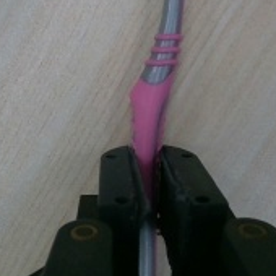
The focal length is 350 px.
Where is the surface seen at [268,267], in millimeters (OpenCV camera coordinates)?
(22, 22, 60)

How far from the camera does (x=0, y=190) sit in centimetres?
10.9

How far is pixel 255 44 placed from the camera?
0.110 m

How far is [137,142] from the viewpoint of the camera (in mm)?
98

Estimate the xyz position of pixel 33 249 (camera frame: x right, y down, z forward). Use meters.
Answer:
(-0.034, 0.036, 0.112)

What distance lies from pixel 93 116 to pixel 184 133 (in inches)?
1.13

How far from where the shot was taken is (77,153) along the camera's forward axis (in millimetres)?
110

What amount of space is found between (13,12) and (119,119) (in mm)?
45

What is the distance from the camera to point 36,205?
111 millimetres

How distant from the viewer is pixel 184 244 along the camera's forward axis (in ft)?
0.243

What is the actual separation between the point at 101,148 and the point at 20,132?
1.02 inches

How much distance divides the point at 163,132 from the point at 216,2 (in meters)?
0.042

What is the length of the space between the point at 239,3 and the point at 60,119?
64 mm

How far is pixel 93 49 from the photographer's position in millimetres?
107

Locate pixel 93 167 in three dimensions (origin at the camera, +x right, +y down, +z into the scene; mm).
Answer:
(-14, 10, 111)

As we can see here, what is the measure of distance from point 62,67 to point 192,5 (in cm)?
4.3

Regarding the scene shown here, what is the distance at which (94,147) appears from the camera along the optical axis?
0.110 metres

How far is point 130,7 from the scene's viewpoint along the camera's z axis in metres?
0.107
